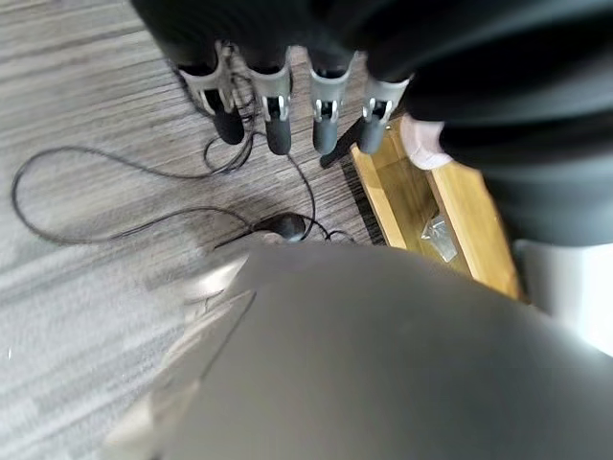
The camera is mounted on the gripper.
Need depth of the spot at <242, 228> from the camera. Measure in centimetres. Close to 59.9 centimetres.
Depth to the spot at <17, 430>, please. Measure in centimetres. Approximately 48.1 centimetres.
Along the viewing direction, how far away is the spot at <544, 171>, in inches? Depth: 3.3 inches.
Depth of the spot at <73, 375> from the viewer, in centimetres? That's 50.8 centimetres.
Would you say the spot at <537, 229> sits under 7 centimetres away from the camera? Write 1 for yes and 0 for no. 0
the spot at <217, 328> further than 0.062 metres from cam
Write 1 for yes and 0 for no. 1
